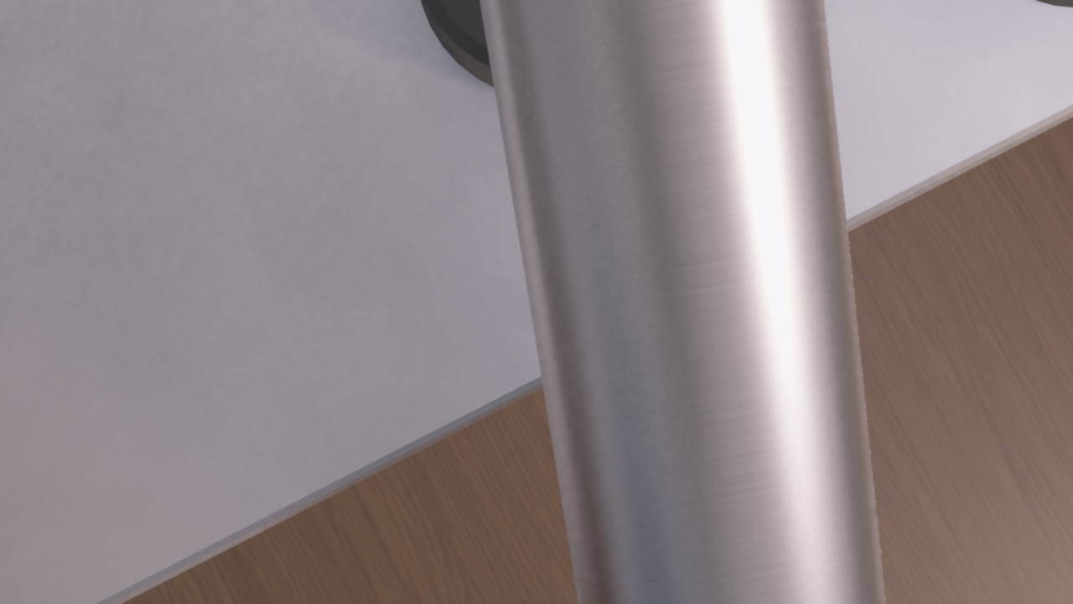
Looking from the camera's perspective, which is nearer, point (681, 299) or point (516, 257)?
point (681, 299)

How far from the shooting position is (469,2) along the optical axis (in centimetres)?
55.9

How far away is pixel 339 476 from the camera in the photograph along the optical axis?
22.76 inches

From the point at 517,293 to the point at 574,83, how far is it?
1.070 feet

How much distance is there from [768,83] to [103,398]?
36.8 centimetres

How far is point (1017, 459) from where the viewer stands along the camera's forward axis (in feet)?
4.896

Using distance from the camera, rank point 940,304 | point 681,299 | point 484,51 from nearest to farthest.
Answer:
1. point 681,299
2. point 484,51
3. point 940,304

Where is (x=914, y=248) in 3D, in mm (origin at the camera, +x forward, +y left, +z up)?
(1512, -311, 44)

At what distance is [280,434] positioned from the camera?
0.580 meters

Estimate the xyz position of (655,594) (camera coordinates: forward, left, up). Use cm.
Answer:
(28.6, -1.9, -4.5)

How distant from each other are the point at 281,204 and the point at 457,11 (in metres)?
0.086

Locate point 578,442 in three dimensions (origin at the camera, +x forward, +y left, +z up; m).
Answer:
(0.286, -0.007, -0.022)

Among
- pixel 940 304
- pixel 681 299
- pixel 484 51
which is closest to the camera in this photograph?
pixel 681 299

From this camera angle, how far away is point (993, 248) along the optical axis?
1.511 meters

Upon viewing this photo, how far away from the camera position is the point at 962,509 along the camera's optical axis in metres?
1.488

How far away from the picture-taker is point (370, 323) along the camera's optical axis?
0.583 m

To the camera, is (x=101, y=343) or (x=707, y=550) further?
(x=101, y=343)

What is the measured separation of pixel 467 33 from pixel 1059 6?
7.56 inches

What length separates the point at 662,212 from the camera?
262 mm

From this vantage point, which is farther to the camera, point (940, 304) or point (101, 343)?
point (940, 304)

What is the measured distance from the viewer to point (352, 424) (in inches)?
22.83

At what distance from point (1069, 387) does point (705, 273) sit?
1.302 metres
